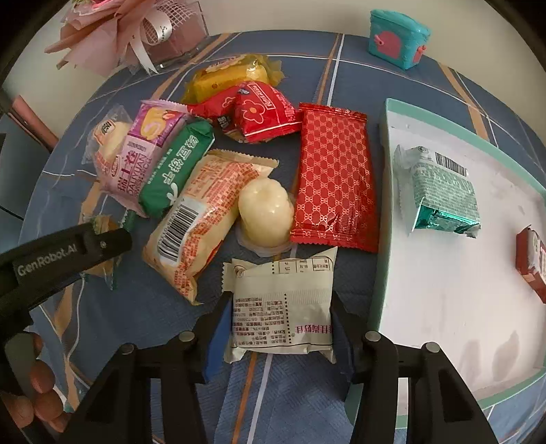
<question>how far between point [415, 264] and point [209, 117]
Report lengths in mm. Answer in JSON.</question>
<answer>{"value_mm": 182}</answer>
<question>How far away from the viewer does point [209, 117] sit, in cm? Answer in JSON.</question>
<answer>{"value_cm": 14.5}</answer>
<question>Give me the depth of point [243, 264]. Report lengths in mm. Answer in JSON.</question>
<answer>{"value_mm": 116}</answer>
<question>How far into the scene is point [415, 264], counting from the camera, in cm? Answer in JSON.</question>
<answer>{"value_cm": 11.6}</answer>
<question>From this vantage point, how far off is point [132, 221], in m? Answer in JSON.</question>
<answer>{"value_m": 0.157}</answer>
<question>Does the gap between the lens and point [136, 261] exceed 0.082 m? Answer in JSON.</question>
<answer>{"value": true}</answer>
